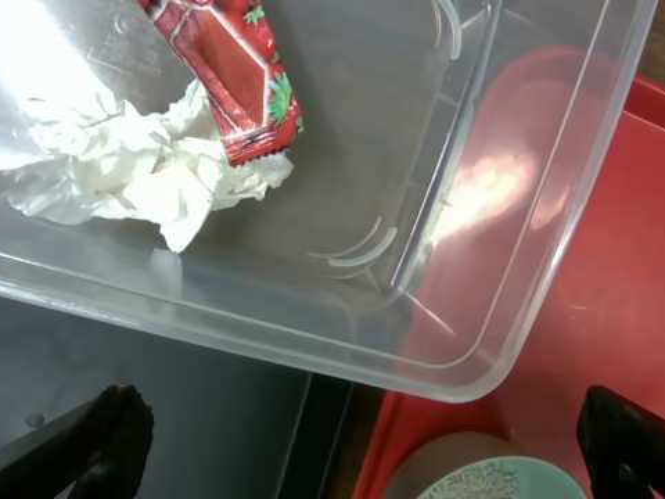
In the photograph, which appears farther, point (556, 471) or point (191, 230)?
point (556, 471)

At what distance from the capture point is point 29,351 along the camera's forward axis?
215 millimetres

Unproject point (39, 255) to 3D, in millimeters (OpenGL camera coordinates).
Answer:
(-88, -2, -141)

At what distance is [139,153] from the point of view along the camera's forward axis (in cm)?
16.7

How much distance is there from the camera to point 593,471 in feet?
0.28

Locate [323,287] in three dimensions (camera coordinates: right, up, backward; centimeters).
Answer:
(-0.4, -1.9, -23.1)

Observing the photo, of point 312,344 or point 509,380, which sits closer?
point 312,344

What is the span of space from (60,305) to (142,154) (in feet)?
0.23

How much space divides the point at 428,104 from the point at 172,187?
0.13 metres

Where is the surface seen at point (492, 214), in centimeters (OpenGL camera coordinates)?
(8.6, 1.9, -23.7)

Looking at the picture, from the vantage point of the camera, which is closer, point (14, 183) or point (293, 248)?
point (14, 183)

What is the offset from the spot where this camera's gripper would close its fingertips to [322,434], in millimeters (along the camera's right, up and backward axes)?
(-11, -66, -148)

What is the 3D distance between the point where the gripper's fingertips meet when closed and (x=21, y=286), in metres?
0.09

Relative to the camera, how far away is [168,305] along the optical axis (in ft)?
0.43

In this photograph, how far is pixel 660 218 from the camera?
0.26 m

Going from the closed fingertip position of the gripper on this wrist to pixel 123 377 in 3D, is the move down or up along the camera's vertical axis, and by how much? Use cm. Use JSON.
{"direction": "down", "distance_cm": 2.8}

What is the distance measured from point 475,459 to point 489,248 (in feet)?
0.36

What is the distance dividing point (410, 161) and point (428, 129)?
19mm

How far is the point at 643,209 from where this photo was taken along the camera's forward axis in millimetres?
253

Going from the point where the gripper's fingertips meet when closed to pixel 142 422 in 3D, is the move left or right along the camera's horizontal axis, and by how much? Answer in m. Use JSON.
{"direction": "left", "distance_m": 0.045}

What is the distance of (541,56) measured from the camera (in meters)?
0.23

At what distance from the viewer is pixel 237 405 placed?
0.23 meters

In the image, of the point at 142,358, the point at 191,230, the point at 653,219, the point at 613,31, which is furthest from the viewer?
the point at 653,219

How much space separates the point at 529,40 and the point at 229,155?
0.17 meters

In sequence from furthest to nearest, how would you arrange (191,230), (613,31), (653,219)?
(653,219) > (191,230) > (613,31)

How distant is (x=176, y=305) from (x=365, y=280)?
0.12 meters

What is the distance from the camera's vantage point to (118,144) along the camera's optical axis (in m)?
0.17
